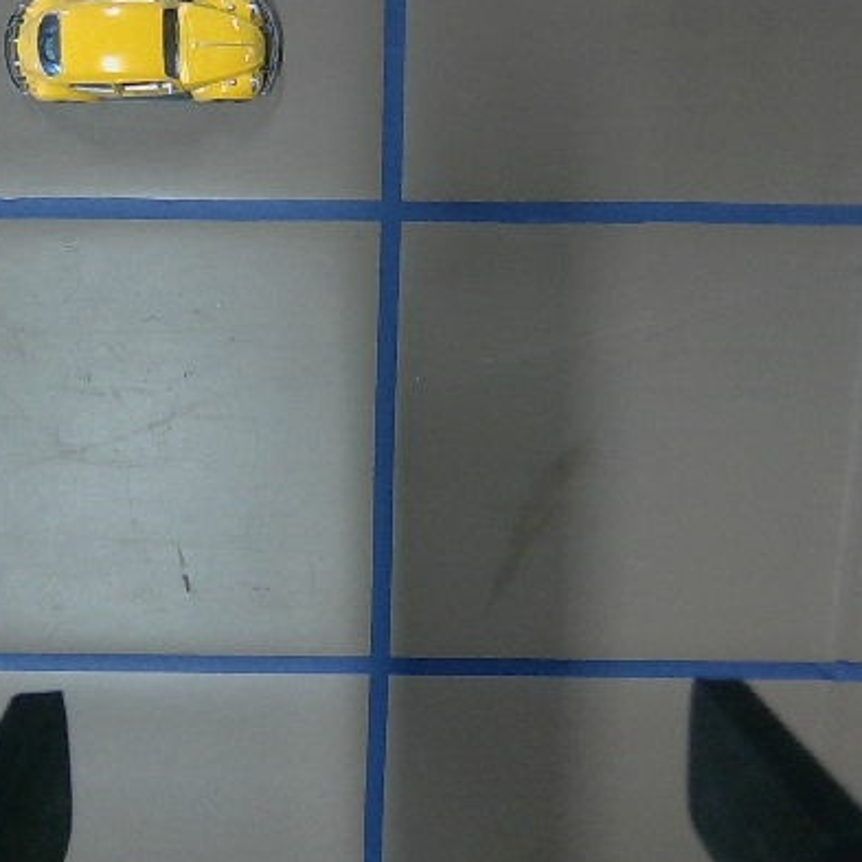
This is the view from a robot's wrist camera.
the move, not forward, that aims the claw at the yellow beetle car? -> Left: 4.4 inches, up: 6.2 inches.
Would moving the gripper 5.6 inches in its pointing direction leave it still before the yellow beetle car? -> Yes.
